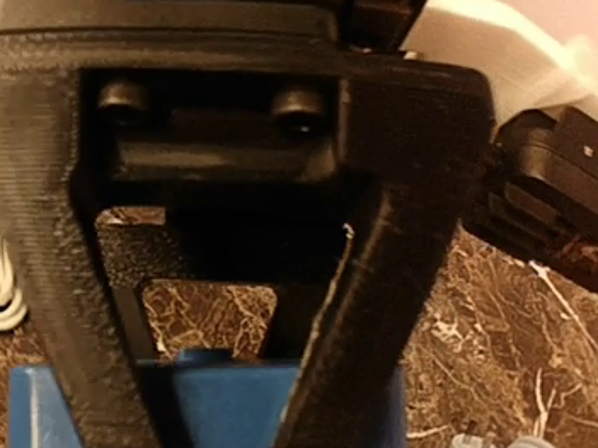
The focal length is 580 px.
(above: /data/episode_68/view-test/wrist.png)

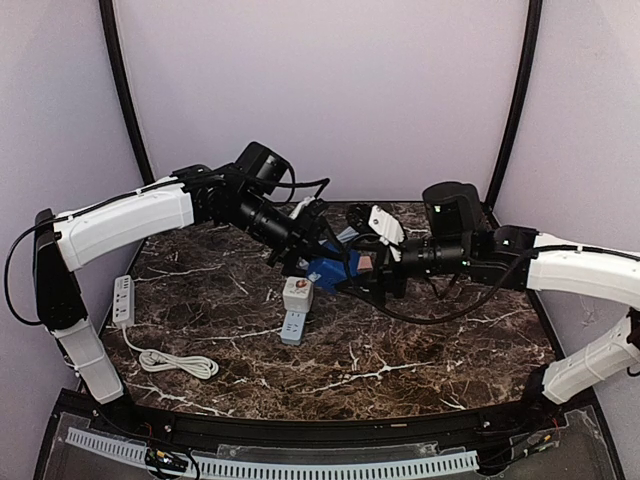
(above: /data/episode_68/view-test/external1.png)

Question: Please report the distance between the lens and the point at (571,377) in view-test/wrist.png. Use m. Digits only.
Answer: 0.484

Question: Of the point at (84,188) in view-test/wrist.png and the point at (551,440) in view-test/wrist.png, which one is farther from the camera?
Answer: point at (551,440) in view-test/wrist.png

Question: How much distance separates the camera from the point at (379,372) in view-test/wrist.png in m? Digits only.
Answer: 0.072

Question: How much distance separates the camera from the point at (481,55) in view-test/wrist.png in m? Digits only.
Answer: 0.112

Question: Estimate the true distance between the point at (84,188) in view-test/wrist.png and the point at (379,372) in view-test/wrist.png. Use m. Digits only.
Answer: 0.043

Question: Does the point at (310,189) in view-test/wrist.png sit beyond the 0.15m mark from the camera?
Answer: No

